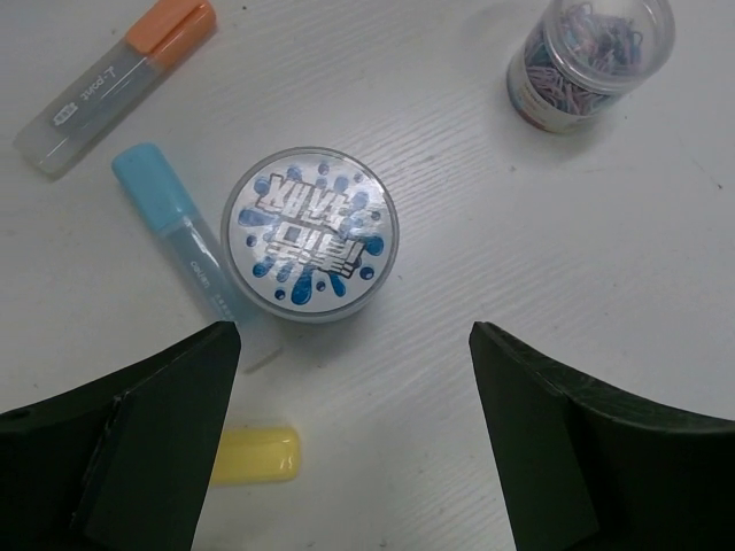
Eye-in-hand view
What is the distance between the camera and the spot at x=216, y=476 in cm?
19.8 cm
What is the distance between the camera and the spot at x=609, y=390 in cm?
8.7 cm
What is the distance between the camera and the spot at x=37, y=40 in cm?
22.8 cm
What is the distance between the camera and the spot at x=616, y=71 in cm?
20.7 cm
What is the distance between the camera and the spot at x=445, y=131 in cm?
24.4 cm
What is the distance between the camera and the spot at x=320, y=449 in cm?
21.9 cm
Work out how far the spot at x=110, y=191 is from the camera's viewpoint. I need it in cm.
22.3 cm
